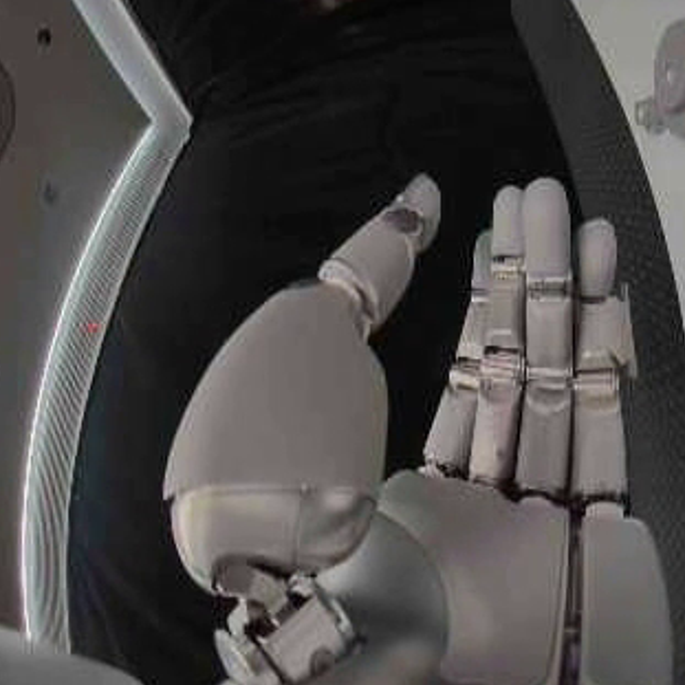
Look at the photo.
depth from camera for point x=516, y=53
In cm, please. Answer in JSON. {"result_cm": 71.0}
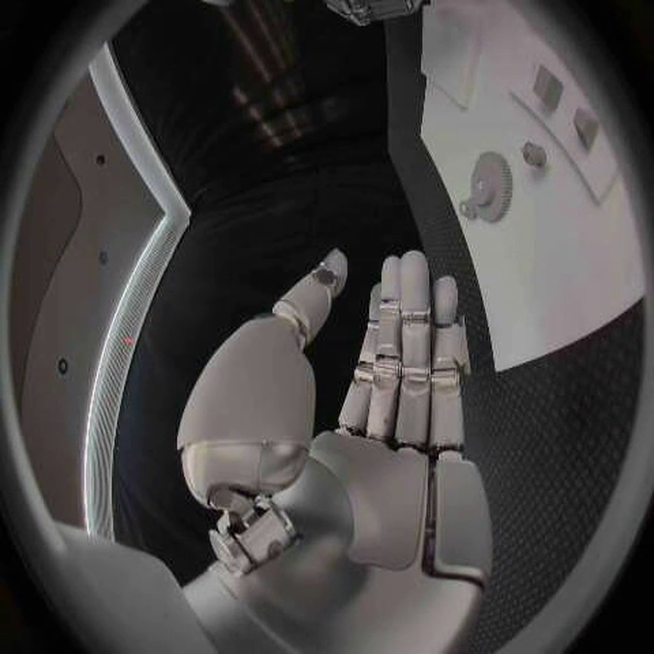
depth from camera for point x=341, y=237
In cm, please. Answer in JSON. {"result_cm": 84.8}
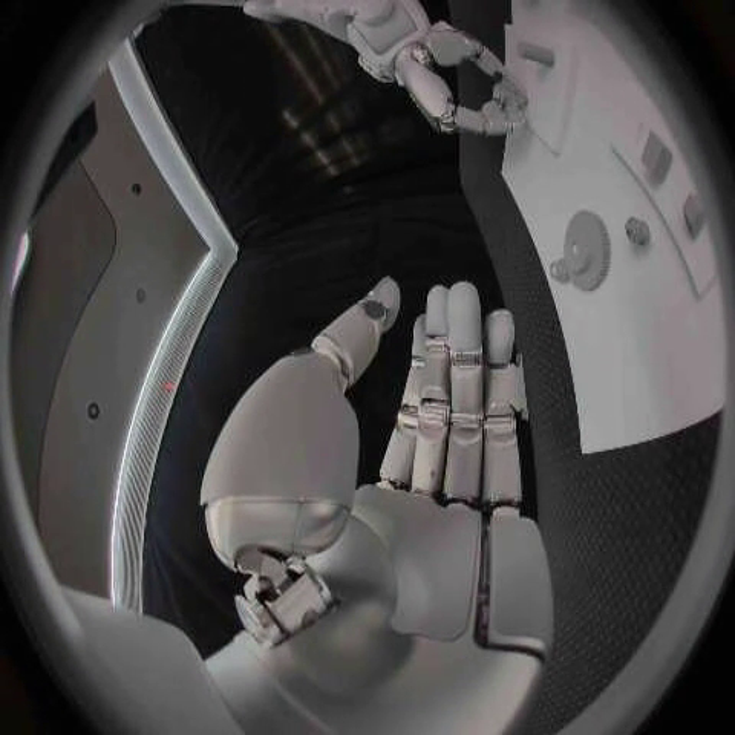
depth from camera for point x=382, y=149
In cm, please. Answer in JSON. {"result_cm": 89.3}
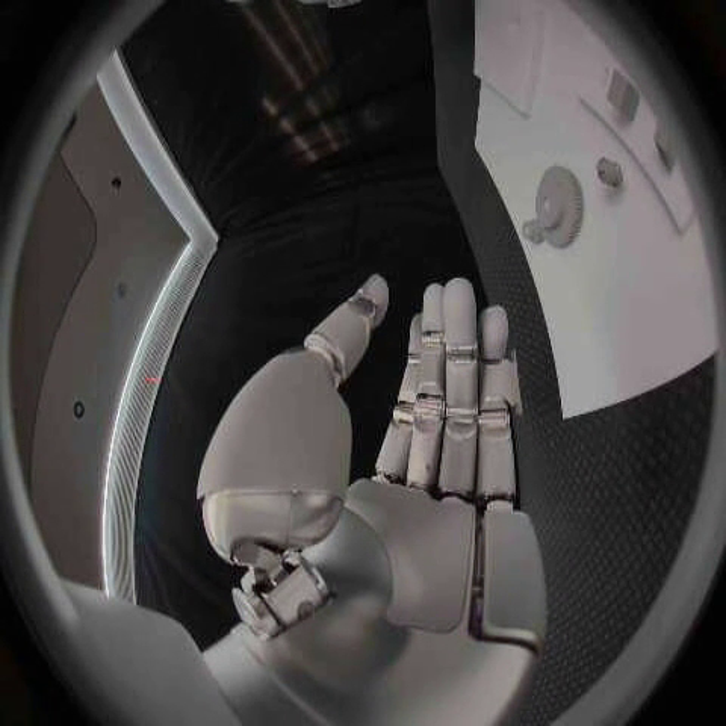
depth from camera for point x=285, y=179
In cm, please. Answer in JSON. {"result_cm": 110.9}
